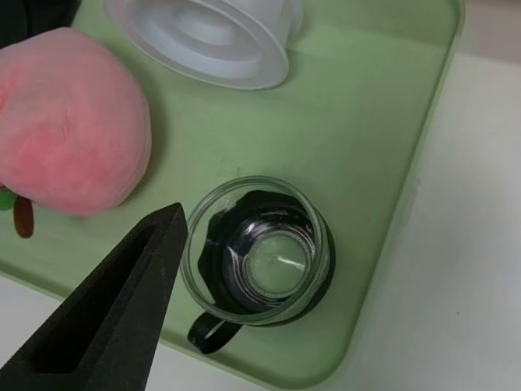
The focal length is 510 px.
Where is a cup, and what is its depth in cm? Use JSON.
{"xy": [259, 246], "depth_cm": 30.5}
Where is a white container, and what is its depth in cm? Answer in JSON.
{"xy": [208, 10], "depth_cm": 26.8}
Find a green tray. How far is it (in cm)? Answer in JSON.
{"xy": [325, 133], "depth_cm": 31.4}
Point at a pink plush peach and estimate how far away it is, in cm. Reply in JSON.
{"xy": [38, 115], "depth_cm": 25.8}
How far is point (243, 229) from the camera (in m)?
0.288
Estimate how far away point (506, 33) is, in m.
0.308
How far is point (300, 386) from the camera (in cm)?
28.4
